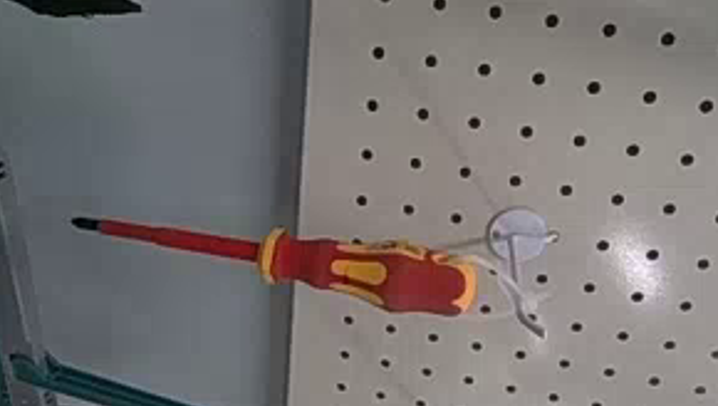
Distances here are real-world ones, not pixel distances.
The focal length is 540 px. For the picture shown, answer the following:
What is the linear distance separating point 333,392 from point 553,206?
0.206m

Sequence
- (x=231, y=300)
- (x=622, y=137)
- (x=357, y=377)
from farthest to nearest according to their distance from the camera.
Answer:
(x=231, y=300) > (x=357, y=377) > (x=622, y=137)

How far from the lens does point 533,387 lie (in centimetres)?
34.6

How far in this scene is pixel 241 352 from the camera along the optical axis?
1.411ft

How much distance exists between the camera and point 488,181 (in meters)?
0.305

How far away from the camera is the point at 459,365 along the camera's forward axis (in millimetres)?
353

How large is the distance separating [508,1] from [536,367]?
0.742 feet

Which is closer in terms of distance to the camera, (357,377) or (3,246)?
(3,246)

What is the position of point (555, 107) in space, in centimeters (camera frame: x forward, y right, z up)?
(28.2, 10.6, 5.1)

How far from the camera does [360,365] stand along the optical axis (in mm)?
371

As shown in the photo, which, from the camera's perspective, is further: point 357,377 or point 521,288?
point 357,377

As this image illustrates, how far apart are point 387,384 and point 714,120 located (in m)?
0.261

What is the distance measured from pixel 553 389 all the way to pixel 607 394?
0.035 meters

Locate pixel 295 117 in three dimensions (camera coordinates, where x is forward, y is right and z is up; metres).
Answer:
(0.346, -0.039, 0.054)

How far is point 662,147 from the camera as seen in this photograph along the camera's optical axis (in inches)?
10.87

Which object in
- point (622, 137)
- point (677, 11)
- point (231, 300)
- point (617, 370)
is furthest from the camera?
point (231, 300)

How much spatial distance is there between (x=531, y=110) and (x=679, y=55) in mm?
77

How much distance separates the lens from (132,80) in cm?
36.4

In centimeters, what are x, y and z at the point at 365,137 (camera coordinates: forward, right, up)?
(31.3, 0.4, 3.8)

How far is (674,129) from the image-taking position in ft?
0.892

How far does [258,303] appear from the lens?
0.408m

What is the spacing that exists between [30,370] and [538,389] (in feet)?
0.985

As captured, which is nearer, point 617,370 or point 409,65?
point 409,65
